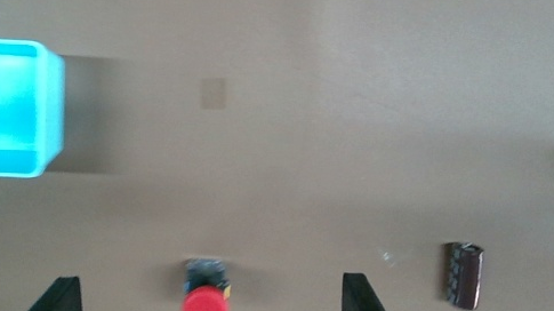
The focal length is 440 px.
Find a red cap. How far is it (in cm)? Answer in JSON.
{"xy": [205, 304], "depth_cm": 37.0}
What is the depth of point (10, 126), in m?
0.415
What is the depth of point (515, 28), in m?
0.450
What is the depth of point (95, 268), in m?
0.434
